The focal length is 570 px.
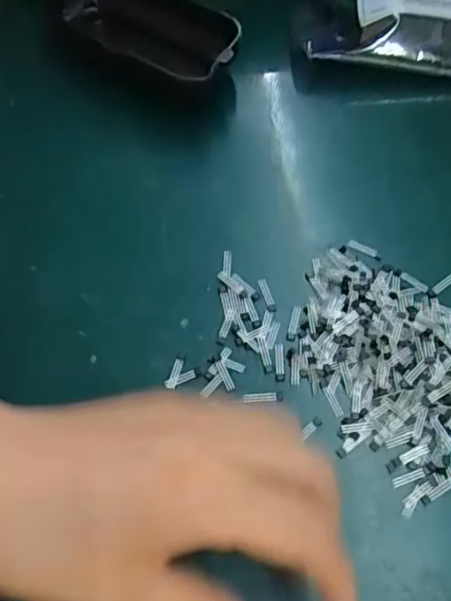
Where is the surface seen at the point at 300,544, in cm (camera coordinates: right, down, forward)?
(2.3, 7.4, 17.1)

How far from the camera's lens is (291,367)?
0.263 meters

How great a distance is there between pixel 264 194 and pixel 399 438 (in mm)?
139

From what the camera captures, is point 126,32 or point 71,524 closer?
point 71,524

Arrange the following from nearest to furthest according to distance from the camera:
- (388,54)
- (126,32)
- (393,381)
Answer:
(393,381) < (388,54) < (126,32)

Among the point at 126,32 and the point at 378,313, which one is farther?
the point at 126,32

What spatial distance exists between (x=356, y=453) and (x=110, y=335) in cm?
12.4

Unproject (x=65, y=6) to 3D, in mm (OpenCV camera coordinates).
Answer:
(-97, -178, 359)

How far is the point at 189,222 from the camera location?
0.981 feet

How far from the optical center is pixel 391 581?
22.4cm

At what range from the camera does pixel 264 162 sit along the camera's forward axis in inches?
12.29

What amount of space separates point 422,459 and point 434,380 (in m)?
0.035

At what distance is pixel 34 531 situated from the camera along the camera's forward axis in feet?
0.553

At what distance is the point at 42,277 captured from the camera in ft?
0.956

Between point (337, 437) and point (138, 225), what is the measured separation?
0.145 meters

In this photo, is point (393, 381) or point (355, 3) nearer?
point (393, 381)

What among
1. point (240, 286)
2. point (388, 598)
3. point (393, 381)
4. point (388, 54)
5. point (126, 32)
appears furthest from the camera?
point (126, 32)

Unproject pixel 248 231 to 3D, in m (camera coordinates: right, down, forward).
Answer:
(0.012, -0.035, 0.294)

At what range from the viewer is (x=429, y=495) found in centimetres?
23.7

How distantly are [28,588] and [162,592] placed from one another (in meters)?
0.040

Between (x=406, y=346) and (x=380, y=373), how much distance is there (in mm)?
17

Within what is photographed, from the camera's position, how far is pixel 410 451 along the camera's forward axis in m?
0.244

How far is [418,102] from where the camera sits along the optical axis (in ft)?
1.092
